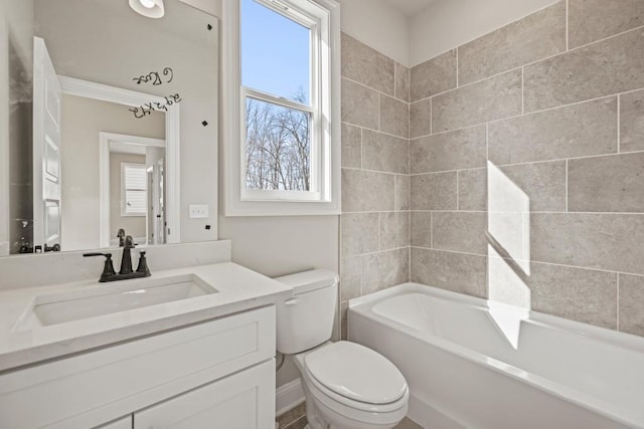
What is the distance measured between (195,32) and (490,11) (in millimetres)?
1877

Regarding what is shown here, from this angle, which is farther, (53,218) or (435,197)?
(435,197)

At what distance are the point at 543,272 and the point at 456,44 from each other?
167cm

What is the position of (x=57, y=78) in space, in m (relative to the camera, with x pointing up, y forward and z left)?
(0.51, 1.10, 0.99)

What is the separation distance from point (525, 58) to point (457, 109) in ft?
1.53

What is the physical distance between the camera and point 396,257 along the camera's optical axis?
7.78 feet

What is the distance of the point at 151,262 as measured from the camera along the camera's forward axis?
4.16 feet

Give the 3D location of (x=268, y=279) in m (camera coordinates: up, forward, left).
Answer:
(-0.25, 1.11, 0.20)

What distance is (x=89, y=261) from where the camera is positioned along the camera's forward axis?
1146 mm

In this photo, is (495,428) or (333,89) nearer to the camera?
(495,428)

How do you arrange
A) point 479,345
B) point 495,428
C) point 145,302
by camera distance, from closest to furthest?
point 145,302
point 495,428
point 479,345

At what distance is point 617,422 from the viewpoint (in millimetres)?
952

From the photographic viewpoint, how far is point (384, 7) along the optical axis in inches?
88.1

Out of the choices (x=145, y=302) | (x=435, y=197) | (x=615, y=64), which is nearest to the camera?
(x=145, y=302)

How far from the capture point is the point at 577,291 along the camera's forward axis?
5.37 feet

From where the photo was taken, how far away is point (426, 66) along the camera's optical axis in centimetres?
232

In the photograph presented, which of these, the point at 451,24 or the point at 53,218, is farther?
the point at 451,24

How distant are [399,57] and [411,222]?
52.8 inches

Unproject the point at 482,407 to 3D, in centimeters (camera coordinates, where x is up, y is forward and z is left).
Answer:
(-86, 131, -72)

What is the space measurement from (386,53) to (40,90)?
2.08 metres

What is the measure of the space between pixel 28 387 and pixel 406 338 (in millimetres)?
1485

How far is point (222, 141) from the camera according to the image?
1479mm

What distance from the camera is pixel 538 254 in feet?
5.81
